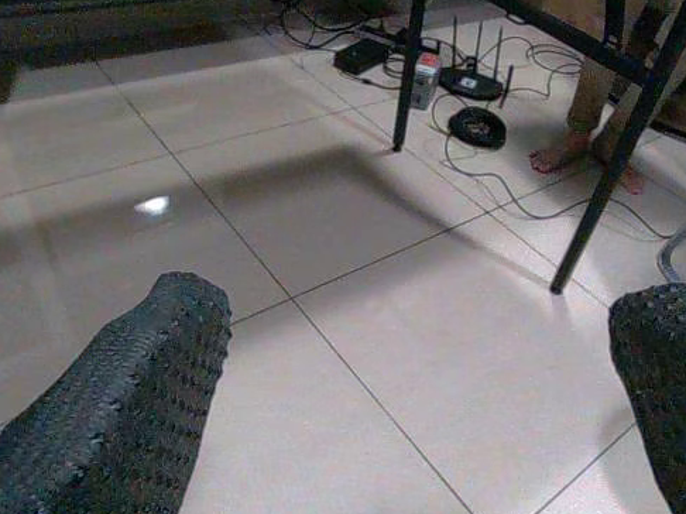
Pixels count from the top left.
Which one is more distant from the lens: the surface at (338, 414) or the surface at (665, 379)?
The surface at (338, 414)
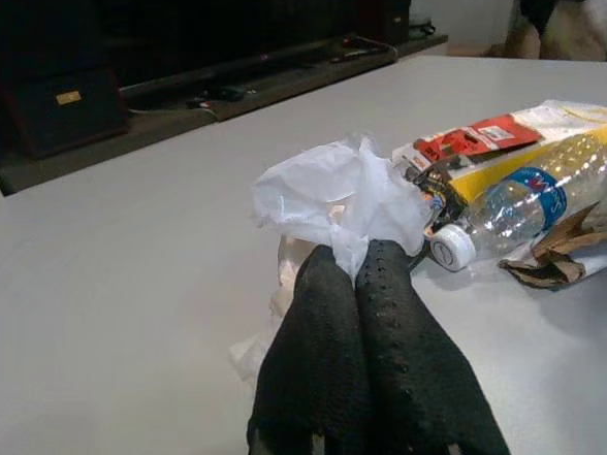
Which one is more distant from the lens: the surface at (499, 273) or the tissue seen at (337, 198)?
The surface at (499, 273)
